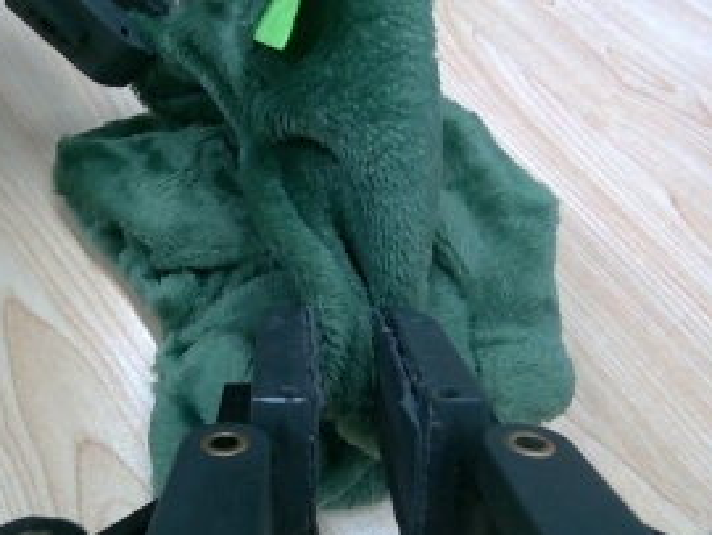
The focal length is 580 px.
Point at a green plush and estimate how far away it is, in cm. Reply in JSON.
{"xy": [304, 183], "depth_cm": 11.8}
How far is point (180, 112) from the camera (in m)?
0.195
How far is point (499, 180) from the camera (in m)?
0.156
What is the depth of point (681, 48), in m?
0.269
